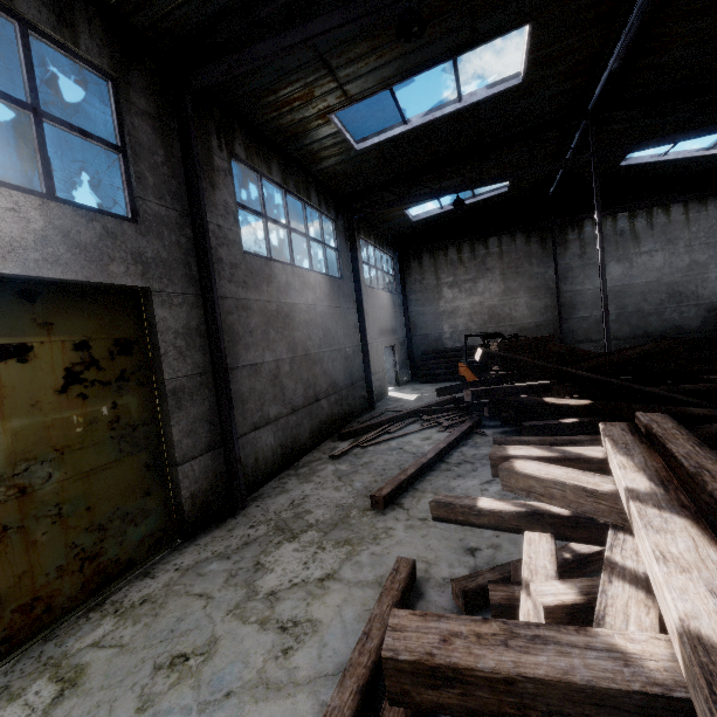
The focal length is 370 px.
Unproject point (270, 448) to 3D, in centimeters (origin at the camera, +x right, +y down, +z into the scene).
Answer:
(-188, 193, 805)

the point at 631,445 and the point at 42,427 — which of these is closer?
the point at 631,445

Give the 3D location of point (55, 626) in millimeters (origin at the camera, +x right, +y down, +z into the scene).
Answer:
(-3373, 2984, 4209)

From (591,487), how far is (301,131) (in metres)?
9.77

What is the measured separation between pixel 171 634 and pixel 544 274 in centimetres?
2037

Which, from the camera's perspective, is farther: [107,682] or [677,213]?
[677,213]

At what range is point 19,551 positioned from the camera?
13.1ft

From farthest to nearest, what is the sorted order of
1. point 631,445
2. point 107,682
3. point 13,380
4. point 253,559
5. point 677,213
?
point 677,213, point 253,559, point 13,380, point 107,682, point 631,445

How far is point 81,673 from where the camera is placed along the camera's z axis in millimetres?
3539

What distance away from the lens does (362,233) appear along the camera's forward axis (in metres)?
15.5

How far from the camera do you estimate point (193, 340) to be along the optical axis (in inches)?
247

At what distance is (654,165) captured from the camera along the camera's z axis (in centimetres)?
1524

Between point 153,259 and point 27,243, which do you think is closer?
point 27,243

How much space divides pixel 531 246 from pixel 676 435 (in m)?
19.0

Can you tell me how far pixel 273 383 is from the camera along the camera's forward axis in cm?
836

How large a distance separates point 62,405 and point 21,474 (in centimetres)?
82

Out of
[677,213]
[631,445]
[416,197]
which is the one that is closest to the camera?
[631,445]

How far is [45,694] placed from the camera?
11.0ft

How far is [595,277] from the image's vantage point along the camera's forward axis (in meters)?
18.4

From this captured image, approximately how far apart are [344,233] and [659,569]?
13.3 meters

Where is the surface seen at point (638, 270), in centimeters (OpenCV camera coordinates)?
(1338, -420, 1774)

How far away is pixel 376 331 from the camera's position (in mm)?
16072

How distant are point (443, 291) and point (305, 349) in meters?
13.0
